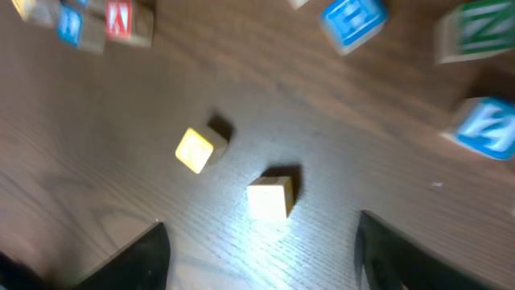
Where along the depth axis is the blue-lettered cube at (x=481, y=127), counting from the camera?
15.7 centimeters or so.
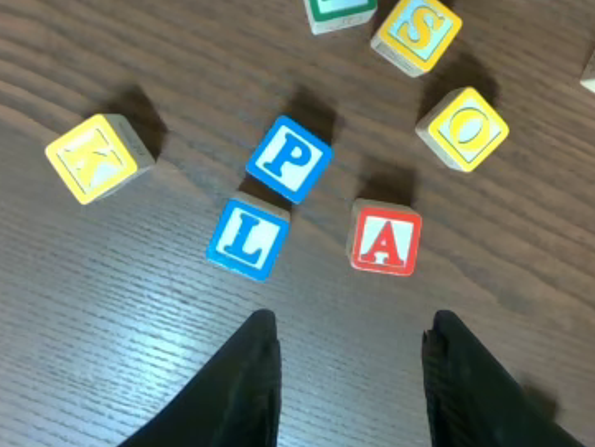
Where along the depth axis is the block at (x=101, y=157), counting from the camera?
23.4 centimeters or so.
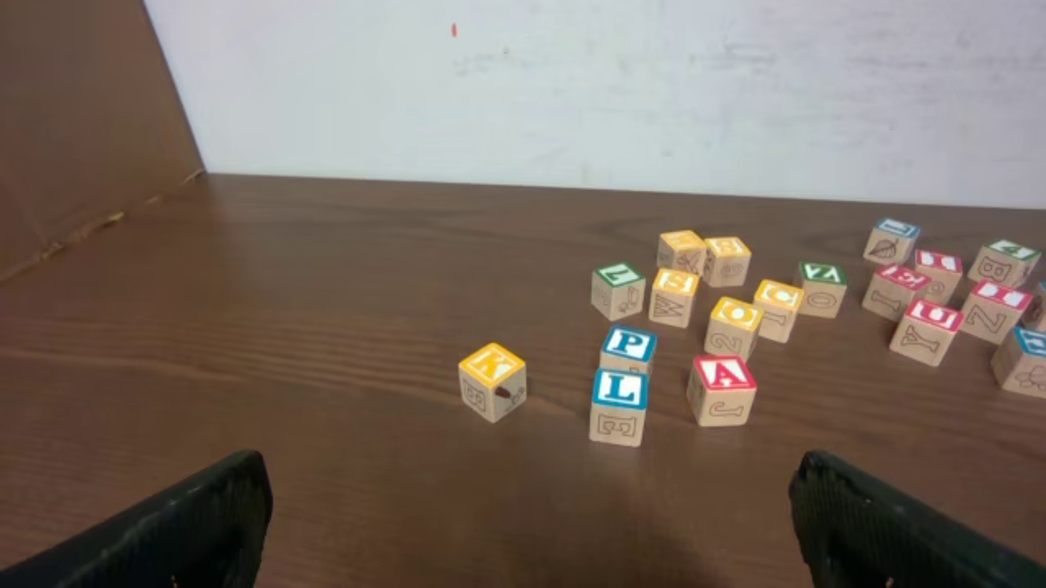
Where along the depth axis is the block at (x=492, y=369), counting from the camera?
31.4 centimeters or so.
